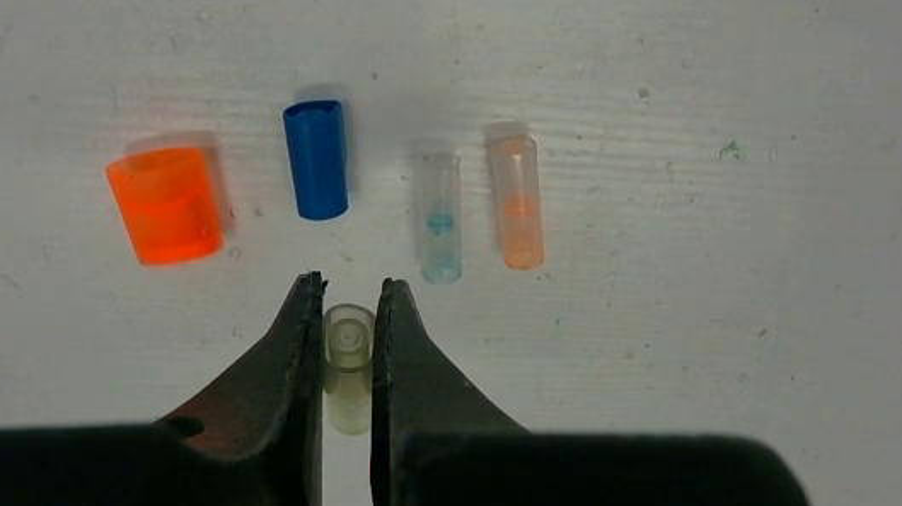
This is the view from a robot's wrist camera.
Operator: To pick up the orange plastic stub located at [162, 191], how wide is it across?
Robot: 25 mm.
